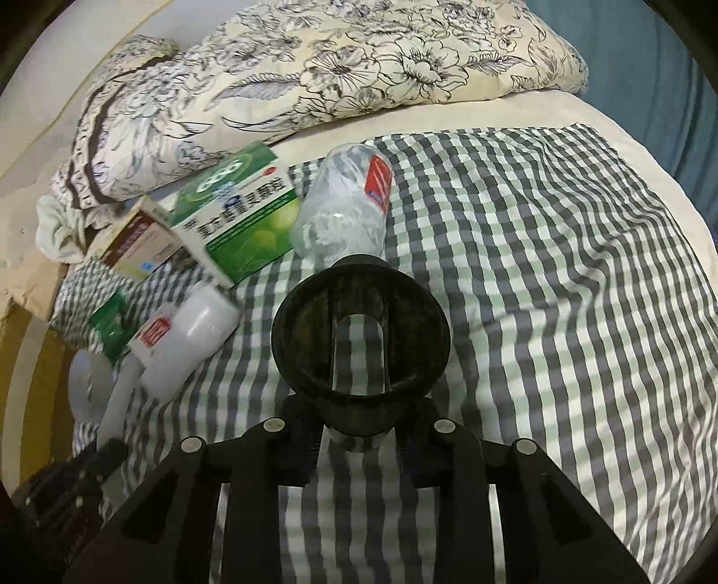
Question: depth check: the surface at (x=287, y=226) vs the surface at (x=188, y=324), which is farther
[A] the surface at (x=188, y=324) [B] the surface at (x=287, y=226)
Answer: B

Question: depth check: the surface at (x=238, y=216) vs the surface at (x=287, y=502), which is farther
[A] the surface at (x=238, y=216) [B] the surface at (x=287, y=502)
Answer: A

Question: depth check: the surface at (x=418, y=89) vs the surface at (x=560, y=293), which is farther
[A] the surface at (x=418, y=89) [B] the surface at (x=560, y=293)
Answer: A

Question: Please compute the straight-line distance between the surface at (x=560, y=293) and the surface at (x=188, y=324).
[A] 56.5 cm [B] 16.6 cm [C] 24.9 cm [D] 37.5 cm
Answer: C

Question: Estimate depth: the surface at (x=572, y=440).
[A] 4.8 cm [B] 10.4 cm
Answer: B

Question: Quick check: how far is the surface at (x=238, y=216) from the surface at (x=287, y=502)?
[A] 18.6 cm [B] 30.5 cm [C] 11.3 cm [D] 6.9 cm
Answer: A

